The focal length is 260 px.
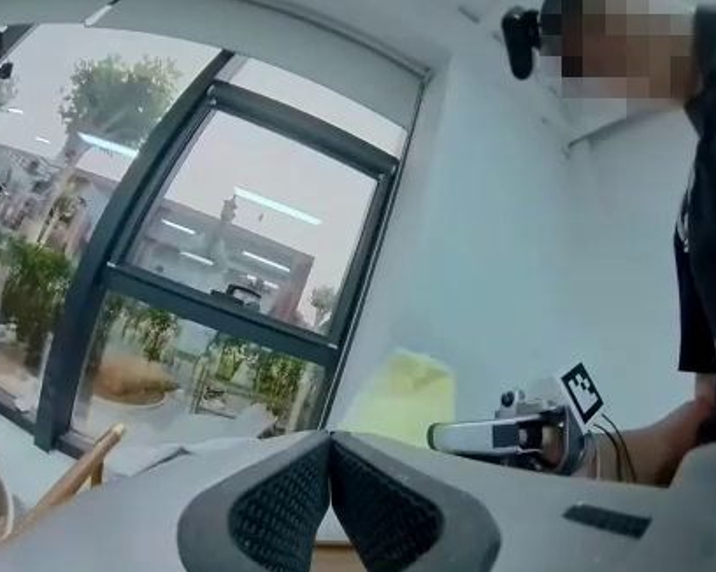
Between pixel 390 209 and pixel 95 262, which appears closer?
pixel 95 262

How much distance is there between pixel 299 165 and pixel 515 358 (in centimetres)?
108.8

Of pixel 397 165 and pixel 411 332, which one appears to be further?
pixel 397 165

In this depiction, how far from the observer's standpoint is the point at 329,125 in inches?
40.14

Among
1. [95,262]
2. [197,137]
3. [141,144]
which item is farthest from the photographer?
[197,137]

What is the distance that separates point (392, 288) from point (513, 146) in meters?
0.94

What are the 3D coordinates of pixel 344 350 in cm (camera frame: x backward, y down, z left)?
(-89.1, 22.0, 4.3)

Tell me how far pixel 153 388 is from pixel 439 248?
1.11 m

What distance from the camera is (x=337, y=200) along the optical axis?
103.6 cm

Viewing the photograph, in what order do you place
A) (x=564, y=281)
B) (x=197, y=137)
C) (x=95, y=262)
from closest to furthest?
(x=95, y=262) → (x=197, y=137) → (x=564, y=281)

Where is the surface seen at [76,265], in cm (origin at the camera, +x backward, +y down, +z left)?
(-58.3, -8.5, 90.7)

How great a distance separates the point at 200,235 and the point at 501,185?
114.9 centimetres

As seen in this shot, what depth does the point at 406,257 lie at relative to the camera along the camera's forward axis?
0.81 metres

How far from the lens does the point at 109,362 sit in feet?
2.27

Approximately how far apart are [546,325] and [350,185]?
990mm

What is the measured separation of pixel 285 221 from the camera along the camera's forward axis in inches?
37.02

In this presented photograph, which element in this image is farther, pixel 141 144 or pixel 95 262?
pixel 141 144

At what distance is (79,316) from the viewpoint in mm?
562

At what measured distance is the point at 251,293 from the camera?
2.818 feet

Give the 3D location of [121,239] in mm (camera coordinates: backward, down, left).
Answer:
(-669, -169, 768)

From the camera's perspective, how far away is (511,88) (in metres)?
1.24

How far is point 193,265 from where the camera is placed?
2.607ft

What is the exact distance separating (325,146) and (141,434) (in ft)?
4.49
